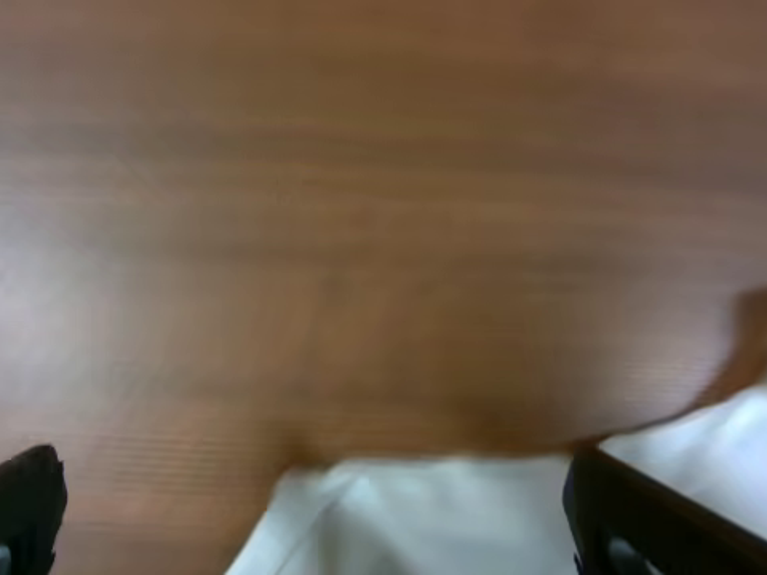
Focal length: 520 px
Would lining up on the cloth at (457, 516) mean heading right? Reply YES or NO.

YES

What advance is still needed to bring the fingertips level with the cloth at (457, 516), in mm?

66

